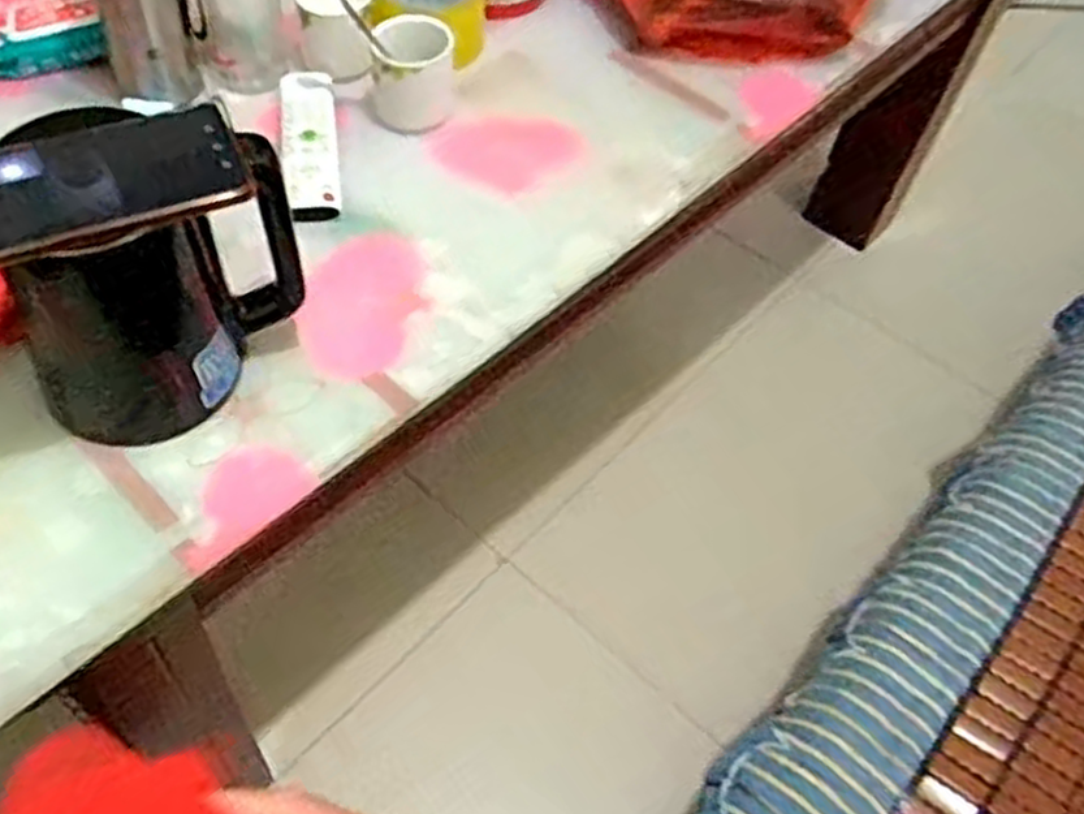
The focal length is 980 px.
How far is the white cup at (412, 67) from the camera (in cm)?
77.5
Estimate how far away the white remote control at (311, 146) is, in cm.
77.9
